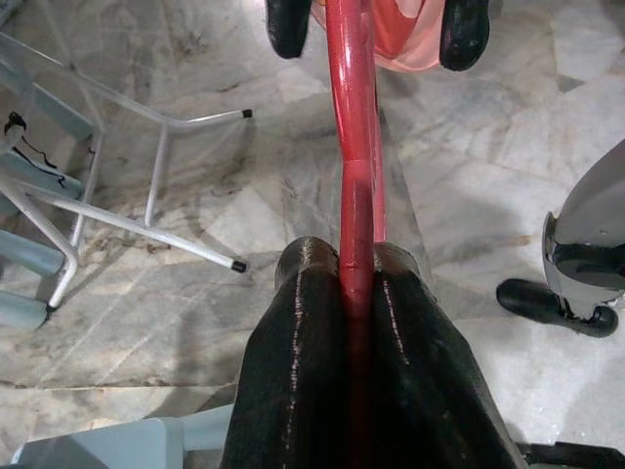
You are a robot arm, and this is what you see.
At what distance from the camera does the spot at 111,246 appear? ~111.2 cm
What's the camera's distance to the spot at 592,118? ~86.9 cm
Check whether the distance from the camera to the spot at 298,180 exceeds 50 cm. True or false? True
